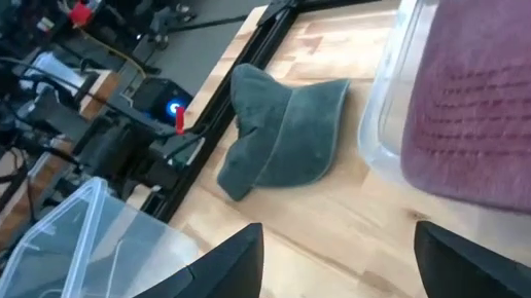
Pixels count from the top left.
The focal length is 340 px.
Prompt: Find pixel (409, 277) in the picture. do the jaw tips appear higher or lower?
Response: higher

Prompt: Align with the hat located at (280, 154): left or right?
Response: left

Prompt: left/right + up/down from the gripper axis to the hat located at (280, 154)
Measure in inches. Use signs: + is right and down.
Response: -2.0, 1.9

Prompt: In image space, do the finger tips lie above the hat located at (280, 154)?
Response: no

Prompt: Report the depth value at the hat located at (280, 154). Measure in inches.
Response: 15.1

